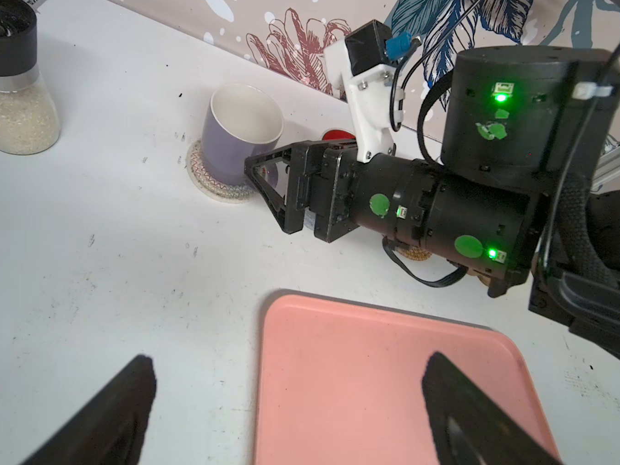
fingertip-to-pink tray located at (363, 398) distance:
28.5 centimeters.
